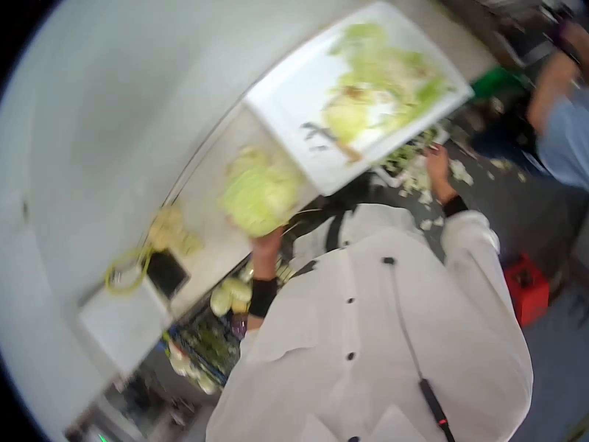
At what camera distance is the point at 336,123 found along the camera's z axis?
626mm

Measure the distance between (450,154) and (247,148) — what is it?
4.422 feet

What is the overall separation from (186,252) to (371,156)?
0.901 m

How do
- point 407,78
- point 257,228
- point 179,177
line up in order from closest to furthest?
point 257,228, point 407,78, point 179,177

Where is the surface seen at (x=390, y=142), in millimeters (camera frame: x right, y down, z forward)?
(275, -232, 590)

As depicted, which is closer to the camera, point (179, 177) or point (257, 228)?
point (257, 228)

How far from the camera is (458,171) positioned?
1.149 m

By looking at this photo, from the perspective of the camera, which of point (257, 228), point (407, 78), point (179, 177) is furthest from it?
point (179, 177)

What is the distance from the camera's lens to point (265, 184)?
0.367 metres

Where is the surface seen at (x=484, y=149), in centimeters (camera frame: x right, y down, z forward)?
(125.1, -50.1, 105.9)

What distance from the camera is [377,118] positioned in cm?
58.6

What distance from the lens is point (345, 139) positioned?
63.1 cm

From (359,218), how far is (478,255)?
28.9cm

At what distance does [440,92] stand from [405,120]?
16.1 centimetres

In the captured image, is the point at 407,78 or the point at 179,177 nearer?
the point at 407,78

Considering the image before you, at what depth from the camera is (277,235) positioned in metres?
0.465

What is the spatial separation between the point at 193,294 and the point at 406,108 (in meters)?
1.250

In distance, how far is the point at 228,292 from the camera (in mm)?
1187

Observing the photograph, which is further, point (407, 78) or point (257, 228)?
point (407, 78)

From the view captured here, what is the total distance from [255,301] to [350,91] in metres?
0.633

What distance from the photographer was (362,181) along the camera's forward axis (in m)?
2.032

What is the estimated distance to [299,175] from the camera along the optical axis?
27.64 inches

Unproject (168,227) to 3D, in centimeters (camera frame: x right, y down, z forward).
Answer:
(-61.3, 2.8, 97.1)
